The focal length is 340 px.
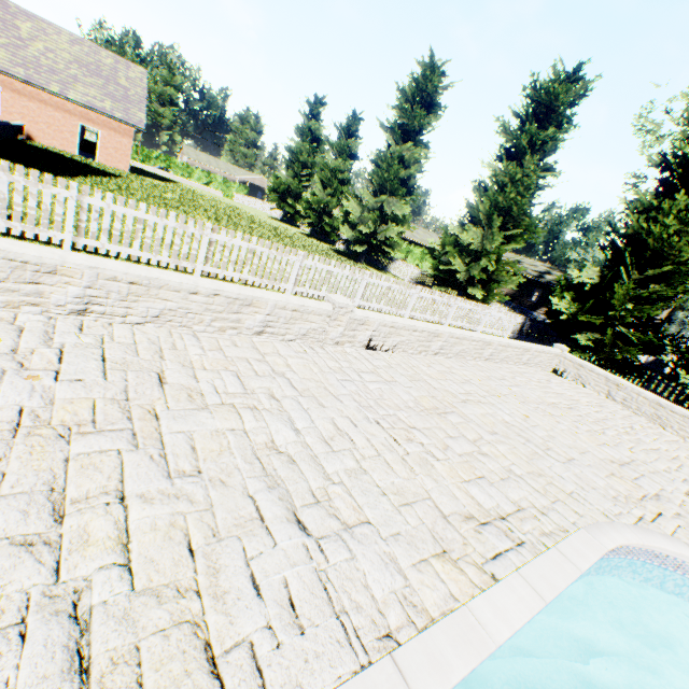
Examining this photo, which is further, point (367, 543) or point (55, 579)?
point (367, 543)

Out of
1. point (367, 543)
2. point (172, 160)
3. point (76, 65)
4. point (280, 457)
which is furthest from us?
point (172, 160)

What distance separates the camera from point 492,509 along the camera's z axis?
3975mm

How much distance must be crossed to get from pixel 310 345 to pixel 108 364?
347cm

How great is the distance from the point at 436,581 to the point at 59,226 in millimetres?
8446

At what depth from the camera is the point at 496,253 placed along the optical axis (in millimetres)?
16844

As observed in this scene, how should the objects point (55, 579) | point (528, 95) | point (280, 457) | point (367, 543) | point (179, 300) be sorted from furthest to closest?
point (528, 95)
point (179, 300)
point (280, 457)
point (367, 543)
point (55, 579)

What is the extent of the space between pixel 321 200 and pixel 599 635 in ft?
99.1

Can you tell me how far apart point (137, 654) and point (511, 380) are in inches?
391

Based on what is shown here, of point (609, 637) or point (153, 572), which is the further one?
point (609, 637)

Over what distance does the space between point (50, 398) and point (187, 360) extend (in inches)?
62.9

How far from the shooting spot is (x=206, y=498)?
2764 mm

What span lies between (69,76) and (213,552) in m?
34.1

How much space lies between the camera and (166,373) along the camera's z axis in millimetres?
4145

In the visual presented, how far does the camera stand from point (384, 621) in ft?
7.81

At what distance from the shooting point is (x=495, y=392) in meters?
8.20

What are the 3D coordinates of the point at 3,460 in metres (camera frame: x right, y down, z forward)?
(-2.44, 0.83, 2.46)

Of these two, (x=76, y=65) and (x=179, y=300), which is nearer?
(x=179, y=300)

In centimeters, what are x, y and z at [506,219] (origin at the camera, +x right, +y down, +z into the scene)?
(794, -615, 1689)

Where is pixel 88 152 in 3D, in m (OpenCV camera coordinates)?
(-22.87, -17.19, 30.81)

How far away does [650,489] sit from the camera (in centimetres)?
618

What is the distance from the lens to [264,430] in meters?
3.82

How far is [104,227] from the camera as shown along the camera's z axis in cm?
701
